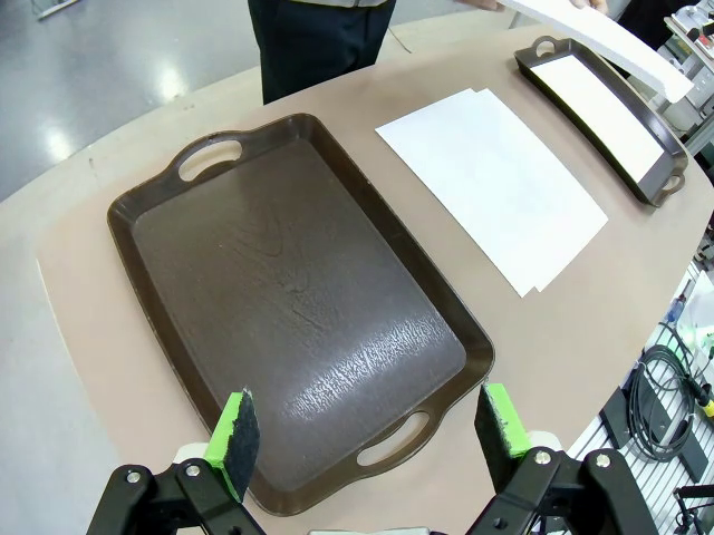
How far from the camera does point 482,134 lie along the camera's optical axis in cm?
56.6

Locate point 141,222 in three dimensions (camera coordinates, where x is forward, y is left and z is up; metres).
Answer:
(0.430, 0.251, 0.059)

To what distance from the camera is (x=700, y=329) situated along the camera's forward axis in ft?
2.13

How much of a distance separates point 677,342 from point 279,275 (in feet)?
2.72

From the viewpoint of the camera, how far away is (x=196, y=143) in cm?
44.7

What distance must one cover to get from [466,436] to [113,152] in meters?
1.72

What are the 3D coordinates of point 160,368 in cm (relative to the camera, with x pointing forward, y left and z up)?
(38.1, 20.2, -10.1)

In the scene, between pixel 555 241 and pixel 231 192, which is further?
pixel 555 241

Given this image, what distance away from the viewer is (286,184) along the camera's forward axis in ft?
1.56

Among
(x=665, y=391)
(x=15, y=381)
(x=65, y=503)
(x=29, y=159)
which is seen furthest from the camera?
(x=29, y=159)

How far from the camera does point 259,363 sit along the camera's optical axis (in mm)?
393

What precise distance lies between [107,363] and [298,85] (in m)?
0.60

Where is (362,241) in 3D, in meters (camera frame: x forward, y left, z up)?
(0.460, -0.010, 0.035)

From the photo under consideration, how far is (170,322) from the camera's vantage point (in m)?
0.39

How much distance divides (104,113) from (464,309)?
1873 millimetres

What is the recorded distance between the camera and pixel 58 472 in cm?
101.0

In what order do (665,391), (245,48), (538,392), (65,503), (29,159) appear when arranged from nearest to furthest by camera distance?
(538,392), (665,391), (65,503), (29,159), (245,48)

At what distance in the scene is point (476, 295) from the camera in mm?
463

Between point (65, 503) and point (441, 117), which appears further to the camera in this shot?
point (65, 503)

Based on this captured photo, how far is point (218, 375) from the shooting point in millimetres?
383

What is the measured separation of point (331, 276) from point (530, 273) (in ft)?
0.84

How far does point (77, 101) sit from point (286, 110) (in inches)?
68.85

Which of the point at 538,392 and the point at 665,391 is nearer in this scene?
the point at 538,392
